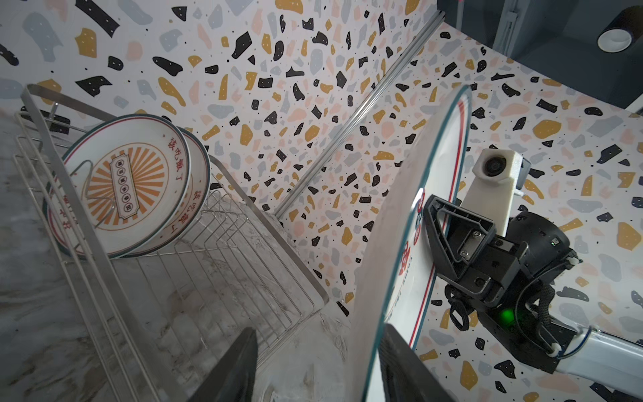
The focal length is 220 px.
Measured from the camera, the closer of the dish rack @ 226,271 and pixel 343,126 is the dish rack @ 226,271.
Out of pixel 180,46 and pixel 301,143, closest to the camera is pixel 180,46.
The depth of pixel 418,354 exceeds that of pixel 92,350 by 46 centimeters.
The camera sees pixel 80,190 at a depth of 28 centimeters.
